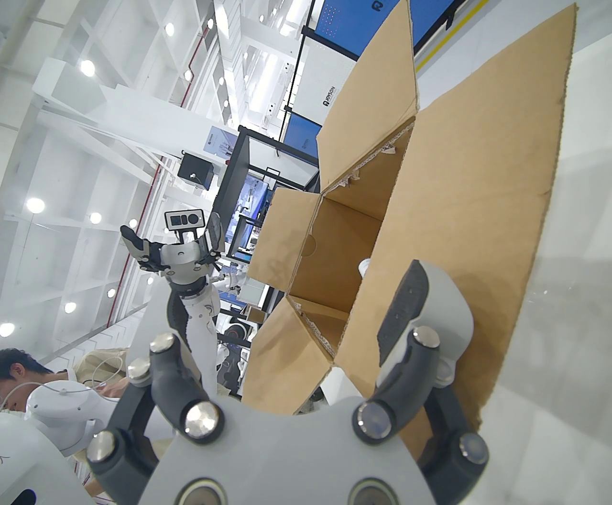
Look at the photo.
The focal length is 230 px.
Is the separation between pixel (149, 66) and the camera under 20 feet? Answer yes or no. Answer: Yes.
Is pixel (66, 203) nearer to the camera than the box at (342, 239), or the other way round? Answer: box at (342, 239)
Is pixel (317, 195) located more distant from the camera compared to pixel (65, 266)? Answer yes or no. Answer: No.
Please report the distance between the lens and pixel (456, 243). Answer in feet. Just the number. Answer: 0.4
